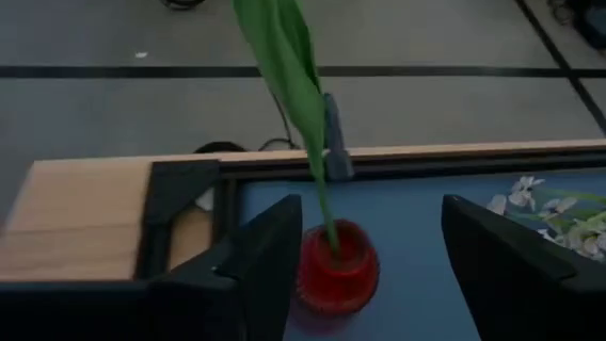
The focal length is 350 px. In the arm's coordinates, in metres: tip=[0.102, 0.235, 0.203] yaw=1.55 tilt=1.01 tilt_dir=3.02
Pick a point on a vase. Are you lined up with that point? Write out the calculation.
Vase: pixel (336, 270)
Going straight down, the gripper lands at: (331, 305)
Gap right in the image ≈ 0.002 m
Gap up in the image ≈ 0.017 m
Image right, in the arm's axes = (cos(yaw), sin(yaw)) = (cos(1.55), sin(1.55)) = (0.021, 1.000)
Image up, in the arm's axes = (-sin(yaw), cos(yaw)) = (-1.000, 0.021)
Move = gap right × image right + gap up × image up = 0.002 × (0.021, 1.000) + 0.017 × (-1.000, 0.021) = (-0.017, 0.002) m
Goal = tip + move = (0.102, 0.235) + (-0.017, 0.002) = (0.085, 0.237) m
Length of the move = √((-0.017)² + 0.002²) = 0.017 m
Lined up (within 0.02 m)? 0.017 < 0.02, so yes
